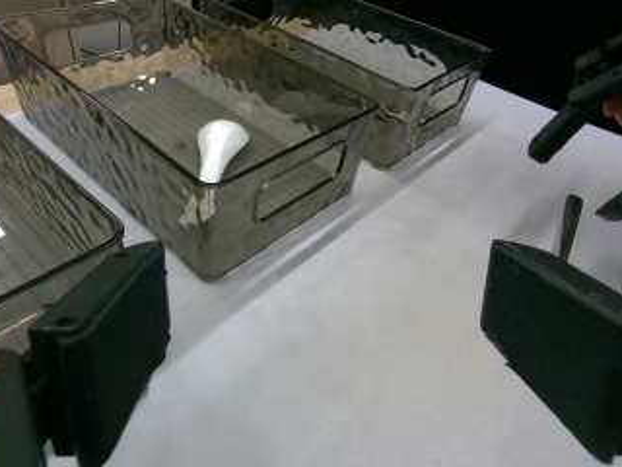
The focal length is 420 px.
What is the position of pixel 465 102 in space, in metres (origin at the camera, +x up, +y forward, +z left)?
(0.132, 0.430, -0.155)

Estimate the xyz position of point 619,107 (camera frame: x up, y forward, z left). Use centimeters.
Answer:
(8.5, 29.2, -20.8)

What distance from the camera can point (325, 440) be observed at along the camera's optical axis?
201 millimetres

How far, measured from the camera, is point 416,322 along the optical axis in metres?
0.261

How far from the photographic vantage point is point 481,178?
1.273 feet

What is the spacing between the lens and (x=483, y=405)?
0.747 feet

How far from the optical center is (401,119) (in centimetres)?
33.7

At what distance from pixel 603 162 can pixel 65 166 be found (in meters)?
0.507

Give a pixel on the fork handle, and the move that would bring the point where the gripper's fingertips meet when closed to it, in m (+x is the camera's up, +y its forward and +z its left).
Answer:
[570, 224], offset (0.015, 0.238, -0.207)

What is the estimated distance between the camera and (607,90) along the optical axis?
27.9cm

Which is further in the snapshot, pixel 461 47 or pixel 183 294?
pixel 461 47

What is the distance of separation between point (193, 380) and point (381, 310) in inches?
4.68

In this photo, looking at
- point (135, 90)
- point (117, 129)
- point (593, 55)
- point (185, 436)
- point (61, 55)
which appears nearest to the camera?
point (185, 436)

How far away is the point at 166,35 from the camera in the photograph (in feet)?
1.357

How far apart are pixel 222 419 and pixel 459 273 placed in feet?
0.608

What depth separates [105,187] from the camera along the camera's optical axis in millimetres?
296

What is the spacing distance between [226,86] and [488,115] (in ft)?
0.966

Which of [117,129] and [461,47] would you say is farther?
[461,47]
